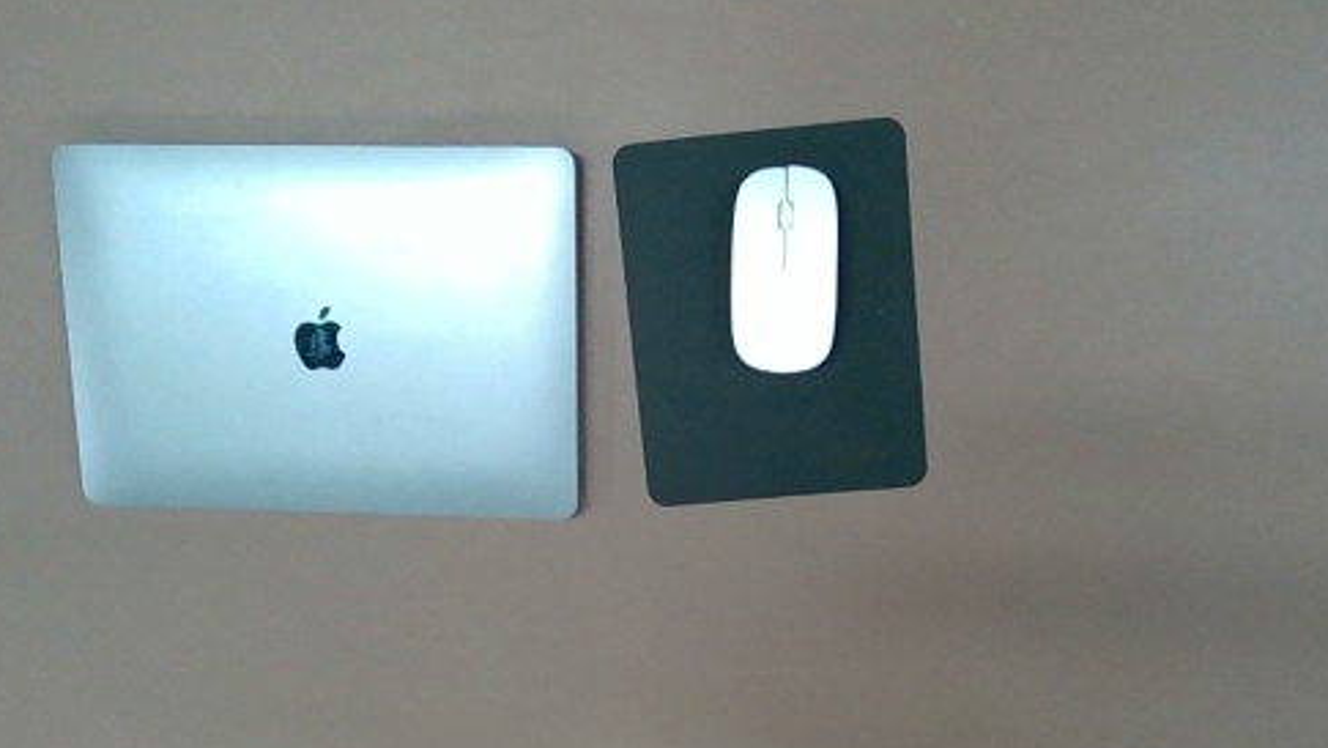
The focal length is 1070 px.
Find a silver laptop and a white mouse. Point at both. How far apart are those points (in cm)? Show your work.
Silver laptop: pixel (310, 327), depth ~ 61.5 cm
White mouse: pixel (787, 206), depth ~ 58.1 cm
Difference across the image ~ 28.2 cm
Depth difference = 61.5 - 58.1 = 3.4 cm
Straight-line distance = sqrt(difference across the image**2 + depth difference**2) = sqrt(28.2**2 + 3.4**2) = 28.4 cm
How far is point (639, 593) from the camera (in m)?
0.64
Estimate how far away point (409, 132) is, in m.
0.60
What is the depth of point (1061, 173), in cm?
59.0
